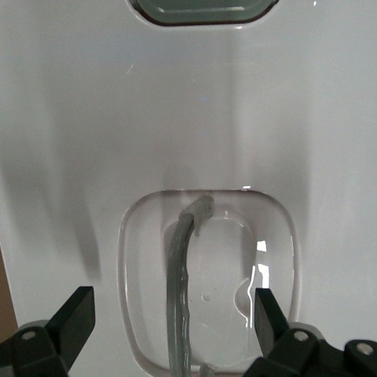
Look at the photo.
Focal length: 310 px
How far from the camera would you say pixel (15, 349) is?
~102 mm
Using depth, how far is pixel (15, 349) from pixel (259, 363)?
~80 mm
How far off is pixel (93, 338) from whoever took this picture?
~338 mm
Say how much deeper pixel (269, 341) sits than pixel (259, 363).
~36 mm
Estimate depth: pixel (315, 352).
~100 mm
